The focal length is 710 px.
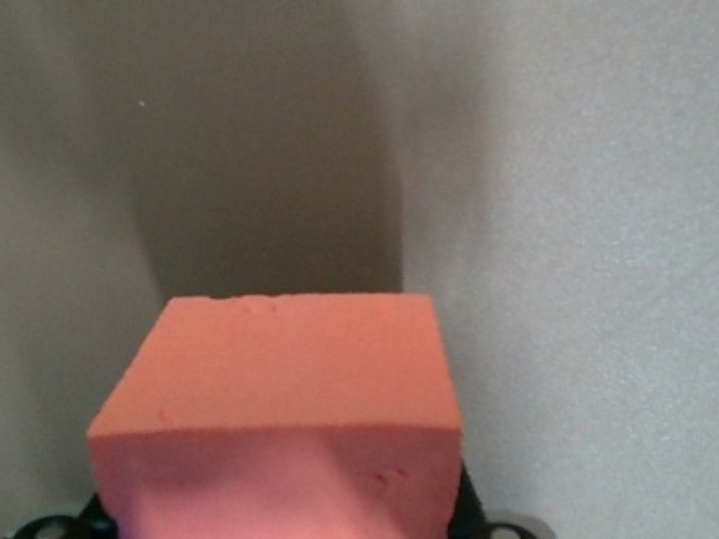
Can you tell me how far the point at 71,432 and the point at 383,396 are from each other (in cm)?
16.0

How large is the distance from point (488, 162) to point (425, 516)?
0.10 m

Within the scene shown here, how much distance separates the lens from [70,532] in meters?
0.11

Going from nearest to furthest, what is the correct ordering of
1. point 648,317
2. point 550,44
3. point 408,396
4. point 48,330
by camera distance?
point 408,396 → point 550,44 → point 648,317 → point 48,330

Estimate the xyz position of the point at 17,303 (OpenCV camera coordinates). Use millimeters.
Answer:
(-108, 11, 220)

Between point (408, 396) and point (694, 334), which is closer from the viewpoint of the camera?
point (408, 396)

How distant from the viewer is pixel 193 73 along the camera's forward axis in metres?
0.18

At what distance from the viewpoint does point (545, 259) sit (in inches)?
7.49

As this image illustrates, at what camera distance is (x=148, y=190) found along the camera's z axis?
0.20 meters

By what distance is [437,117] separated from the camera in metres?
0.18

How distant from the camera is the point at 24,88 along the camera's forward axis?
0.19m

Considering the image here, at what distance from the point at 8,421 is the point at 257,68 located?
0.15 m

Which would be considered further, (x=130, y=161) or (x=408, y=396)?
(x=130, y=161)

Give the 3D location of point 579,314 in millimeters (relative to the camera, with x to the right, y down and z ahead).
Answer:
(60, 12, 195)

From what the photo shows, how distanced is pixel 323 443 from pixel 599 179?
0.11 m

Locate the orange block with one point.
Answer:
(283,383)

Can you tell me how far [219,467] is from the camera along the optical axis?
0.11 meters

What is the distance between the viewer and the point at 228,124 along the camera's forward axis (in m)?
0.19
